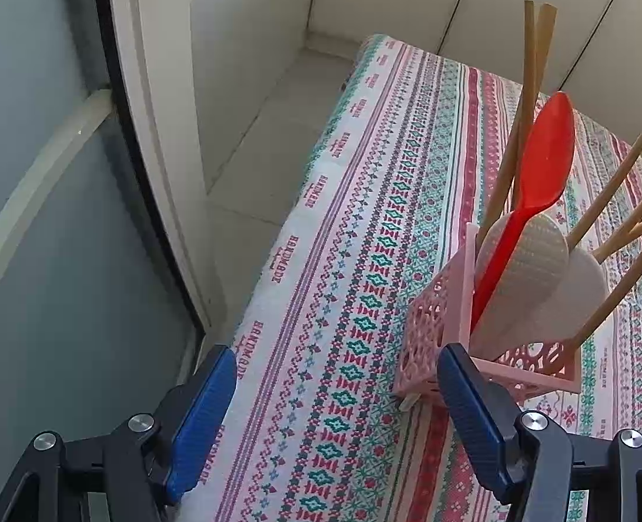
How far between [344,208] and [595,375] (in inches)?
11.03

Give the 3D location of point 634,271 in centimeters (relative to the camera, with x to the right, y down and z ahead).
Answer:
(13.4, 0.5, 11.3)

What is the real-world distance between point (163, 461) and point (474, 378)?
8.1 centimetres

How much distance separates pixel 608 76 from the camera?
29.00 inches

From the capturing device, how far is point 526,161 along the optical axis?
11.1 centimetres

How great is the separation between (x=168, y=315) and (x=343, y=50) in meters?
0.971

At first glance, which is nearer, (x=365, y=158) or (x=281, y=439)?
(x=281, y=439)

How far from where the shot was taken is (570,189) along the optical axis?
0.385m

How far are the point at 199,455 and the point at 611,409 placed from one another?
35.1cm

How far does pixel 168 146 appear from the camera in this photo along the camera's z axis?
23.1 cm

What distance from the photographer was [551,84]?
0.851 meters

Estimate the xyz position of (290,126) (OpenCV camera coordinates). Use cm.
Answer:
(-7.5, -32.1, 82.6)

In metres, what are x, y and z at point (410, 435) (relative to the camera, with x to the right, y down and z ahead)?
(0.058, 0.115, 0.215)

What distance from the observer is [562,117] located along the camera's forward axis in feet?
0.316

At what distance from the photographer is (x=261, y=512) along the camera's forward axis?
0.579 ft

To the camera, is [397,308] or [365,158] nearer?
[397,308]

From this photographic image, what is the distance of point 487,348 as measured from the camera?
0.184 metres

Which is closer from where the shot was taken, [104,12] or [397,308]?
[104,12]

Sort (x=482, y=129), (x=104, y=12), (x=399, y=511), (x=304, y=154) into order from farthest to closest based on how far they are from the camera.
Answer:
(x=304, y=154) → (x=482, y=129) → (x=399, y=511) → (x=104, y=12)

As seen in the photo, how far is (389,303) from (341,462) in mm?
117

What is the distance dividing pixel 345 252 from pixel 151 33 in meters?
0.203

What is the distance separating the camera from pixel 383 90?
1.336 feet

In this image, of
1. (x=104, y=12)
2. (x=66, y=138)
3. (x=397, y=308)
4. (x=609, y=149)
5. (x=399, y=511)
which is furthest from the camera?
(x=609, y=149)
